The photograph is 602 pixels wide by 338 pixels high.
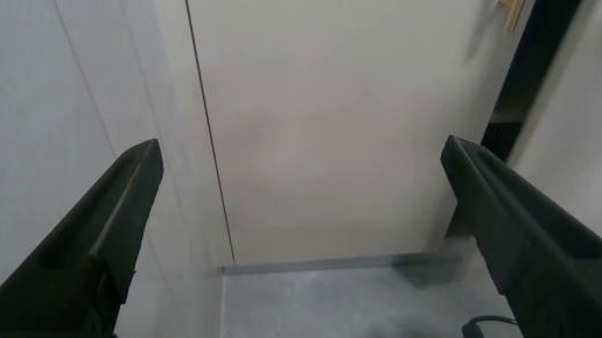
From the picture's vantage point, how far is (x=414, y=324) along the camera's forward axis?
2.411 feet

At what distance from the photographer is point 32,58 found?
164 mm

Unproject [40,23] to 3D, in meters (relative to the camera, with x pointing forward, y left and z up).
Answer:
(0.172, 0.123, 0.069)

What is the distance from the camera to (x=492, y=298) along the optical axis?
77.7 centimetres

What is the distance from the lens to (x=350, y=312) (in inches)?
29.24

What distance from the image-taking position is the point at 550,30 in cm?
46.6

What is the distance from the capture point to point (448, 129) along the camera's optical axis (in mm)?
554

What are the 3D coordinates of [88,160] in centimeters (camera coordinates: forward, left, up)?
(21.5, 12.4, 0.5)

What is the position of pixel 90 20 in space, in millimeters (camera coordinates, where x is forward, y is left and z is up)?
(221, 127, 90)

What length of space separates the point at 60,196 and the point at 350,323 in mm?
636

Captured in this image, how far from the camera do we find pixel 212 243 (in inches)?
25.52

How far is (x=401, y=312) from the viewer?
749 mm

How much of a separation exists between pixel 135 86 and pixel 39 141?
137 mm

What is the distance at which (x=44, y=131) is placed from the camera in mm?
176

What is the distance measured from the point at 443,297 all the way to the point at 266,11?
64.7 centimetres

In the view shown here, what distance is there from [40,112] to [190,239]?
336 mm

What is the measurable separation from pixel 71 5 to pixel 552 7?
1.596 ft
